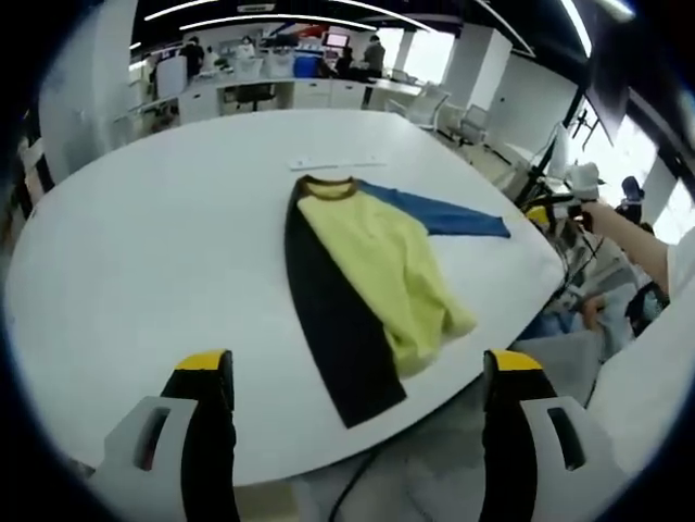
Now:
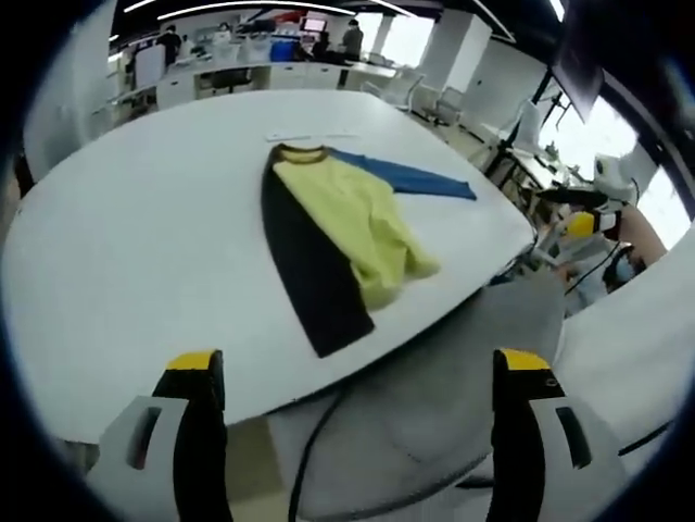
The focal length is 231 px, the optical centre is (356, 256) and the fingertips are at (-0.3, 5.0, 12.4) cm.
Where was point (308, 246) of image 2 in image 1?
[336, 302]
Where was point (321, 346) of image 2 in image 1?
[348, 415]
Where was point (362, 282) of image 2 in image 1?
[396, 350]
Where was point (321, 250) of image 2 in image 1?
[351, 308]
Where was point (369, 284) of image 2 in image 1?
[404, 353]
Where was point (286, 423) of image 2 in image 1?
[311, 488]
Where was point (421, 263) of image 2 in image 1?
[458, 323]
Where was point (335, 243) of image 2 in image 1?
[366, 301]
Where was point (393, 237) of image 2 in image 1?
[430, 294]
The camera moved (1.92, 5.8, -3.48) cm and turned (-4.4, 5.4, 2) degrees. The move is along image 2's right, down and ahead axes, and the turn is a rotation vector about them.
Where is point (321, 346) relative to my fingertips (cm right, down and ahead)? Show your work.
In image 1: (348, 415)
Lens distortion: too large to triangulate
Depth ~ 27.0 cm
Right of the camera ~ -4.4 cm
Down from the camera ~ 11.2 cm
Offset = (right, down, depth) - fingertips = (-4.4, 11.2, 27.0) - (-0.3, 5.0, 12.4) = (-4.1, 6.2, 14.6) cm
If I closed now, would that point be between the fingertips? no
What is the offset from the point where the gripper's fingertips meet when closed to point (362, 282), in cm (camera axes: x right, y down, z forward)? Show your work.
In image 1: (396, 350)
Lens distortion: too large to triangulate
Depth ~ 31.7 cm
Right of the camera = (x - centre x) * depth / focal length = (362 - 356) * 31.7 / 231 = 0.8 cm
Down from the camera = (y - centre y) * depth / focal length = (282 - 256) * 31.7 / 231 = 3.6 cm
Offset = (right, down, depth) - fingertips = (0.8, 3.6, 31.7) - (-0.3, 5.0, 12.4) = (1.1, -1.4, 19.3) cm
If I closed now, would that point be between the fingertips? no
